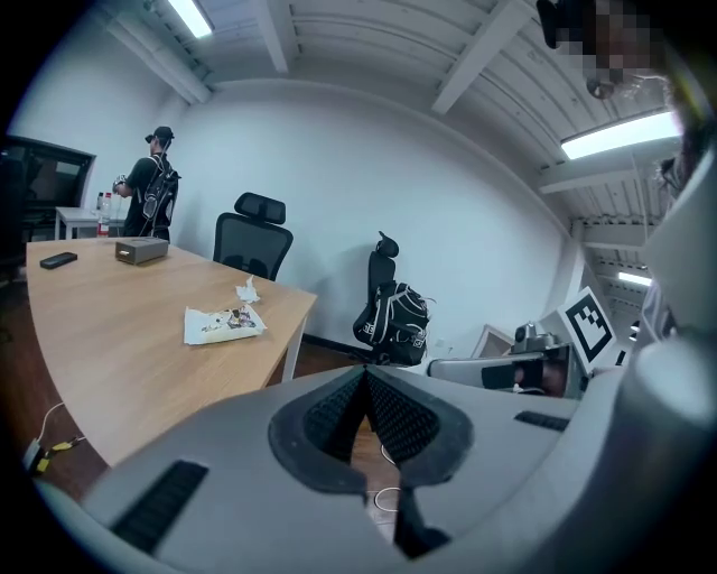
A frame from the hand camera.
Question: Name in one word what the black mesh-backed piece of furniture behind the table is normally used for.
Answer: Sitting

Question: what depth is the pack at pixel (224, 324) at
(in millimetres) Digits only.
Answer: 282

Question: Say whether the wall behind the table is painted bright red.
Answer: No, it's white.

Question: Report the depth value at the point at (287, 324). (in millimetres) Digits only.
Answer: 447

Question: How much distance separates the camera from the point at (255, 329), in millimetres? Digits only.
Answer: 331

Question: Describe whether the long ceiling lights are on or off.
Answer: The ceiling lights are on.

